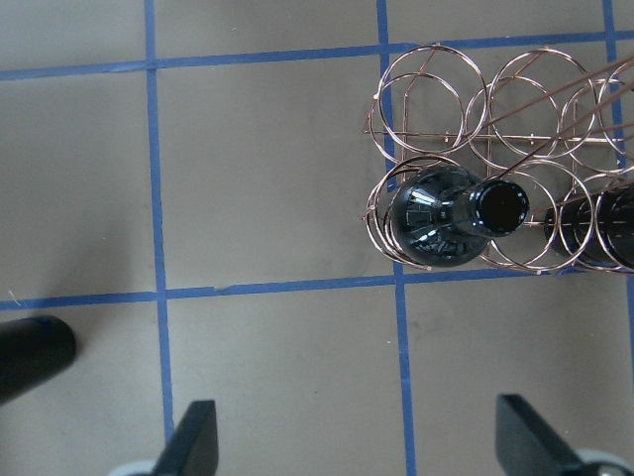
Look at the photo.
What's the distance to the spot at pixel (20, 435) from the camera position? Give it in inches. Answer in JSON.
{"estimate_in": 19}
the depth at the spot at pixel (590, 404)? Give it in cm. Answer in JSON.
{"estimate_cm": 47}
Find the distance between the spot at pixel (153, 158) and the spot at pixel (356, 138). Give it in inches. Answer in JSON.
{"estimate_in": 8}
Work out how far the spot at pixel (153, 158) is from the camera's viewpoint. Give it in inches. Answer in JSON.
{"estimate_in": 19}
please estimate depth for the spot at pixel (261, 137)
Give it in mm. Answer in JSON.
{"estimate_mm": 475}
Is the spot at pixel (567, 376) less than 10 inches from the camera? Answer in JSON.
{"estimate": false}
